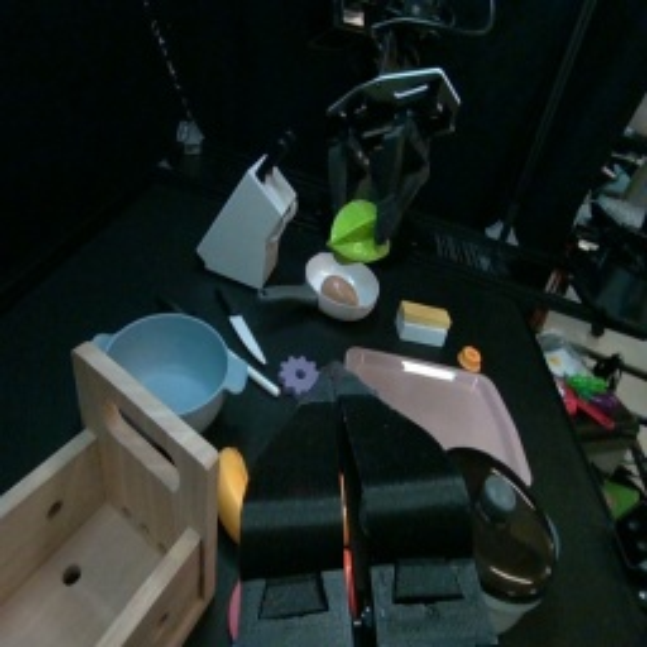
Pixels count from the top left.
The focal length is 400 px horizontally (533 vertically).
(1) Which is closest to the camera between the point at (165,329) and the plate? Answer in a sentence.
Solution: The nearer one is the point at (165,329).
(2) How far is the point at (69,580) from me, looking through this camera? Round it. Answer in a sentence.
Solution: It's 12in away.
